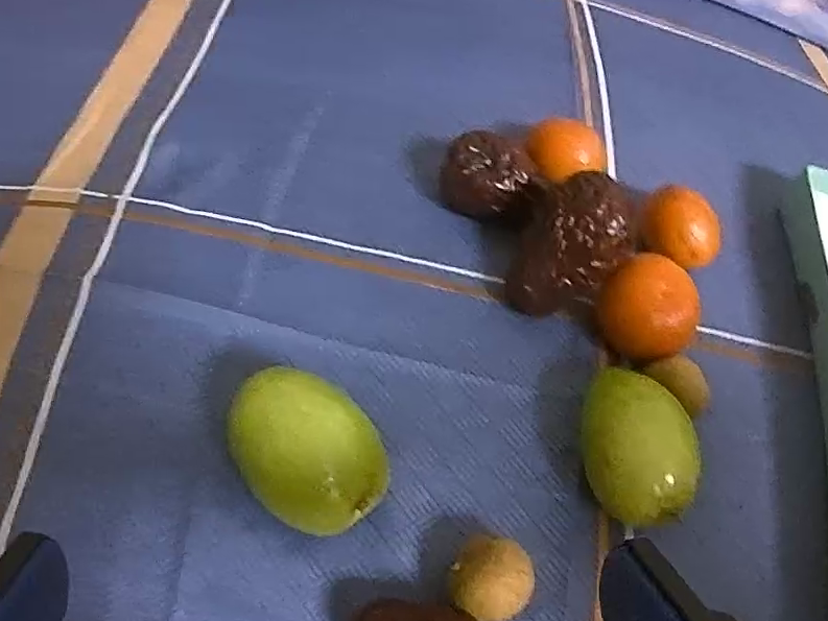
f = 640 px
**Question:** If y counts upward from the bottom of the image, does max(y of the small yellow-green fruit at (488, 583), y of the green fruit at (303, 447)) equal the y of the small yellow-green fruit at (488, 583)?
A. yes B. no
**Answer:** B.

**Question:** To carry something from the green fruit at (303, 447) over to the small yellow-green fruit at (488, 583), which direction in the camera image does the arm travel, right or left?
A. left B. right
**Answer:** B.

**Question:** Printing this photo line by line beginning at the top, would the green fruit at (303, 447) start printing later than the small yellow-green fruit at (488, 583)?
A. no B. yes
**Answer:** A.

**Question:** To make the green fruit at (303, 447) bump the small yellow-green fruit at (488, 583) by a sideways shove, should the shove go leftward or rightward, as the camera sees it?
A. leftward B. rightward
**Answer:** B.

